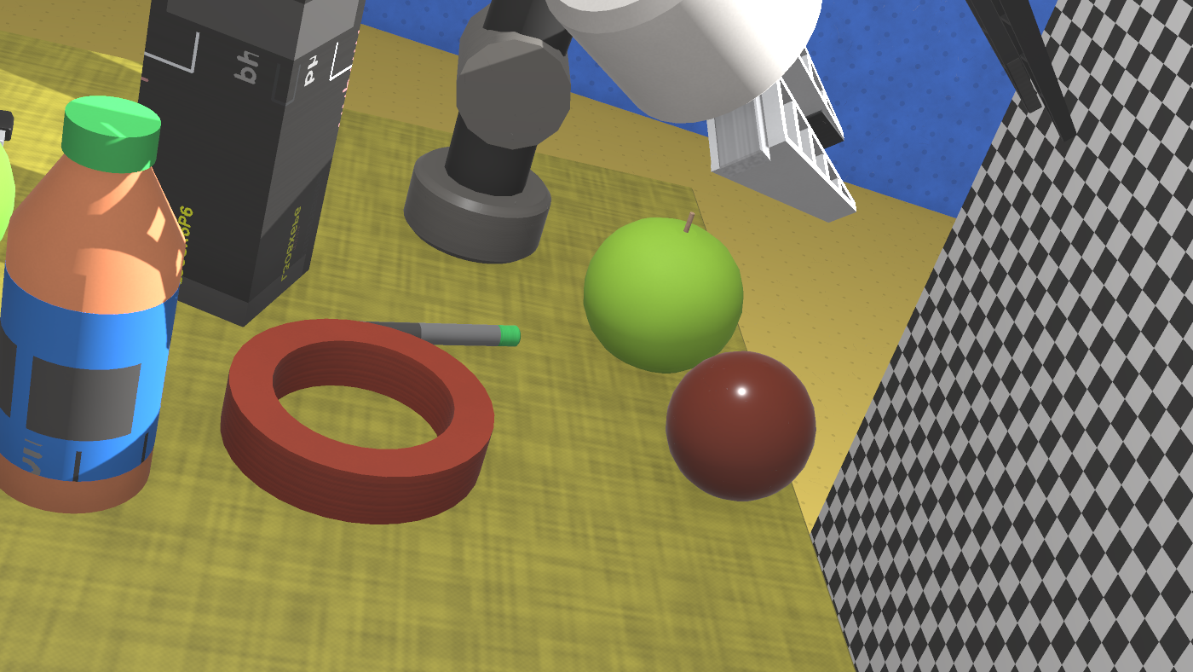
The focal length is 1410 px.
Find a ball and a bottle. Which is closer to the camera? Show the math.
Ball: pixel (740, 425), depth: about 59.4 cm
Bottle: pixel (88, 315), depth: about 46.7 cm
Comparison: 46.7 < 59.4
Closer to the camera: bottle
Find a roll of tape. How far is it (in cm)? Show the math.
Position in the image: (344, 468)
Endpoints: (225, 394), (487, 449)
Span in pixels = sqrt((487 - 225)^2 + (449 - 394)^2) = 268 px
Actual span: about 10.6 cm
Distance = focal length * actual span / span in pixels = 1410 * 10.6 / 268 = 55.8 cm
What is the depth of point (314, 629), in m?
0.49
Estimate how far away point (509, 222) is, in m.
0.74
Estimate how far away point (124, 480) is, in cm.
51.6
